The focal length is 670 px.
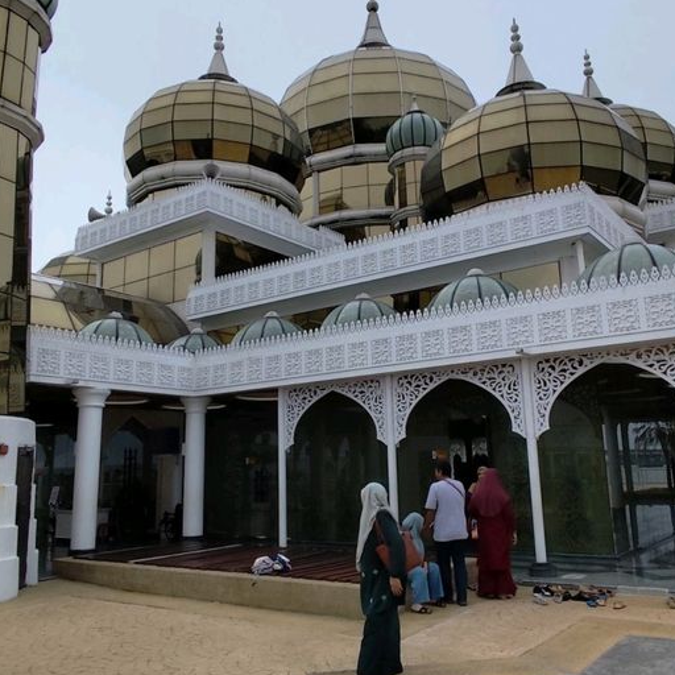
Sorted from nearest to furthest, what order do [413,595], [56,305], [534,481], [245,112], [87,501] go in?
[413,595]
[534,481]
[87,501]
[56,305]
[245,112]

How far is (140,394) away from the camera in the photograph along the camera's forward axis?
50.8ft

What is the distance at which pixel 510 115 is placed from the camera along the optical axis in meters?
16.1

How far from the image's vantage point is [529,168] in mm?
15716

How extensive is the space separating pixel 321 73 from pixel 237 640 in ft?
93.5

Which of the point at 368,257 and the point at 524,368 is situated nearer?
the point at 524,368

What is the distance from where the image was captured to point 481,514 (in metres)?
8.83

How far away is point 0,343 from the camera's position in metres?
10.6

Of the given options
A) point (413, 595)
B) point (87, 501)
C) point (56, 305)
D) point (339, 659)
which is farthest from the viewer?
point (56, 305)

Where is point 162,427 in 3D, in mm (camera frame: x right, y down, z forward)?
(-4844, 2501, 18834)

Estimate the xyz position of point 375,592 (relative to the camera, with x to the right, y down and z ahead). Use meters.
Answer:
(0.30, 2.02, 5.35)

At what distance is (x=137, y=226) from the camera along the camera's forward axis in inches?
802

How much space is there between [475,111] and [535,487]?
1065cm

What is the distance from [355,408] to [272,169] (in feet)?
40.9

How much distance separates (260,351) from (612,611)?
8376 millimetres

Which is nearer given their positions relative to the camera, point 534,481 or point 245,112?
point 534,481

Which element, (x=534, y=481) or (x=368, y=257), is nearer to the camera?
(x=534, y=481)

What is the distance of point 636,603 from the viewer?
8198 millimetres

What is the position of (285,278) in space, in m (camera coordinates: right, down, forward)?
(-1.36, -1.54, 17.65)

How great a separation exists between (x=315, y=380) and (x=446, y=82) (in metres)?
22.7

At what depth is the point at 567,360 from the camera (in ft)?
34.0

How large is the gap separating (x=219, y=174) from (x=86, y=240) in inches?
186

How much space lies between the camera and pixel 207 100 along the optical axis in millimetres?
22901
